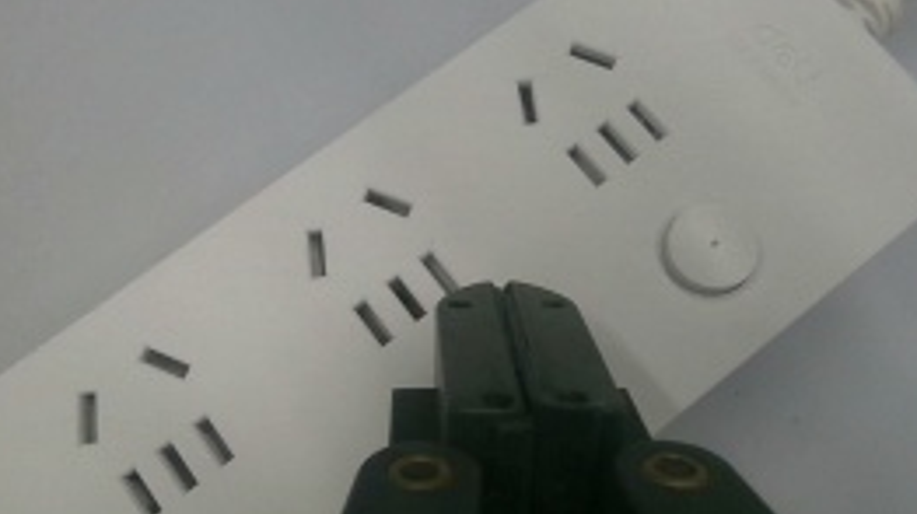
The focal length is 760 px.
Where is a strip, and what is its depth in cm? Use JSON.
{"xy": [201, 337], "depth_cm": 11.7}
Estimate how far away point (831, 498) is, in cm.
14.0
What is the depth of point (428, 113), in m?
0.12
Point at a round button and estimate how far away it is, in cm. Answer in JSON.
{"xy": [712, 250], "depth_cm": 11.7}
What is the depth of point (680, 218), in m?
0.12
